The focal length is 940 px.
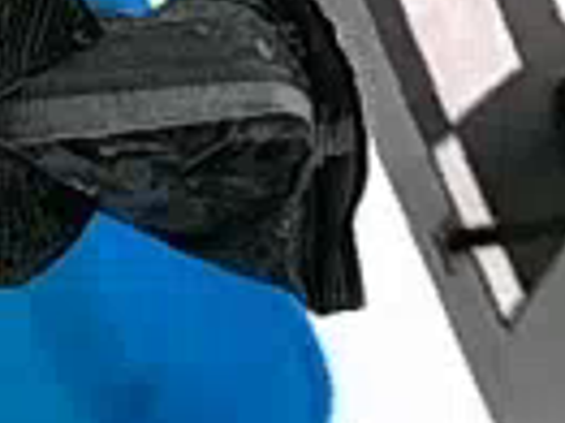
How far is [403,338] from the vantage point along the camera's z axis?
544mm

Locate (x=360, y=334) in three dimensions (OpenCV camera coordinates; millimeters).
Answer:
(44, 66, 517)

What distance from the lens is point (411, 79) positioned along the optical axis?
1.90 metres

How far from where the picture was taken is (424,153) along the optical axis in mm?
1882

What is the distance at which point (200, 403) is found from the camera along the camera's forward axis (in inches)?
15.62

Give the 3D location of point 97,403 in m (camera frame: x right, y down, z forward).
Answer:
(-0.072, 0.076, 0.395)

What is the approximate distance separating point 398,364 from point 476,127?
1.59 meters

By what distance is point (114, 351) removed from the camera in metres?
0.40

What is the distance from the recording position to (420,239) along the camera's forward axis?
1.83 m

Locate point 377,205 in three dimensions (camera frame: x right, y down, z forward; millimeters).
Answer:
(57, -4, 550)

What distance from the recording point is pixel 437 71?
6.496 ft

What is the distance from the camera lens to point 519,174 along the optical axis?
216.9cm

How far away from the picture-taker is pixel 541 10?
238.5 centimetres
